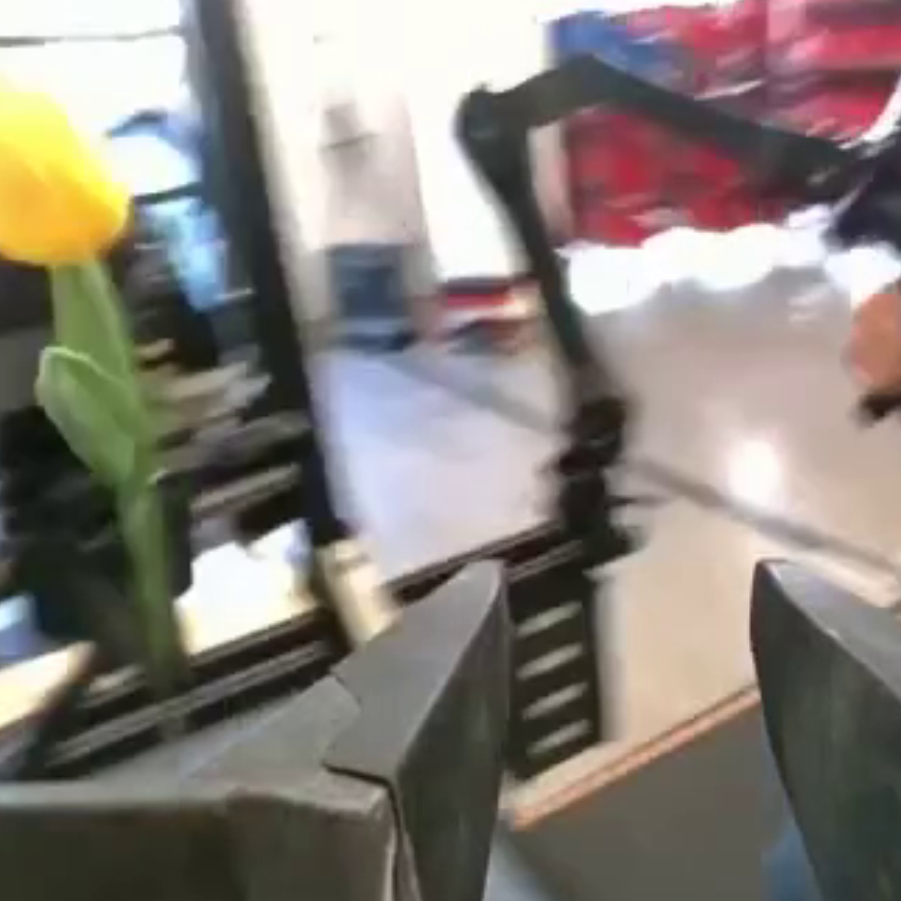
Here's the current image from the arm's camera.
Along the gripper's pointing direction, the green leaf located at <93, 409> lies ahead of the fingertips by 220 millimeters.
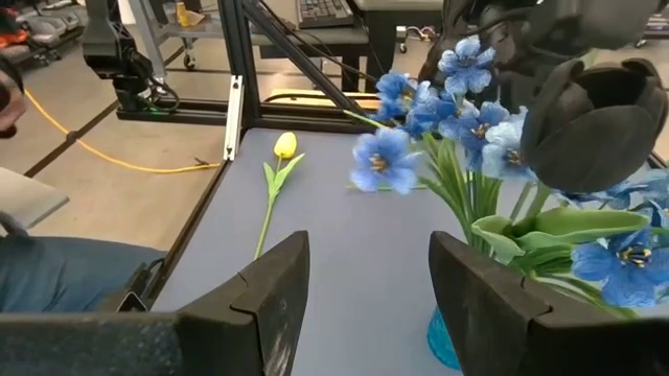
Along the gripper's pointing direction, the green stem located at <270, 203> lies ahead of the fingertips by 374 millimeters.
